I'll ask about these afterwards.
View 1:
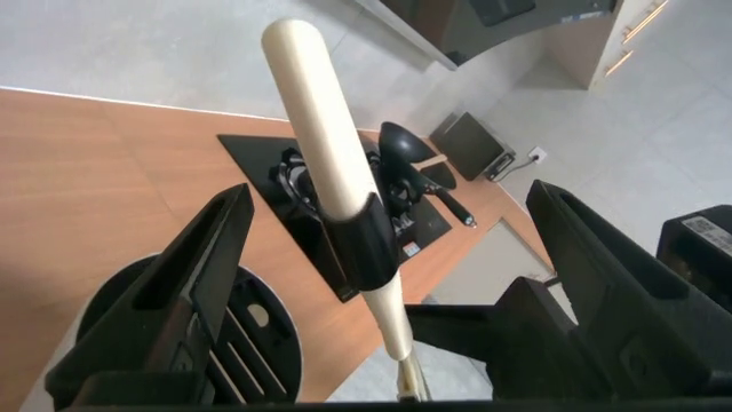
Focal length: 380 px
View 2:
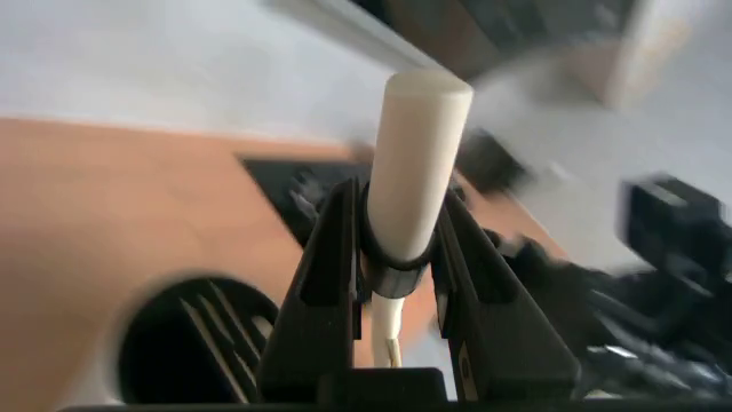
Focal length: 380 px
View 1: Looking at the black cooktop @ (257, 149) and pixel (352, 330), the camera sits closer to pixel (352, 330).
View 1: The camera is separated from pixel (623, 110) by 144.7 cm.
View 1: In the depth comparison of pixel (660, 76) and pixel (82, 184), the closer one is pixel (82, 184).
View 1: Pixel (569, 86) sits 152.9 cm from the camera.
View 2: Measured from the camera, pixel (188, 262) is 55.7 cm away.
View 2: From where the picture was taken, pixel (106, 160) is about 58.1 cm away.
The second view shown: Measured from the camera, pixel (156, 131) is 68.4 cm away.
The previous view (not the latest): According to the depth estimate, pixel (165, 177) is 56.3 cm from the camera.
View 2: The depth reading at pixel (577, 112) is 127.7 cm.
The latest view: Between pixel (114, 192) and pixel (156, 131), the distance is 17.9 cm.
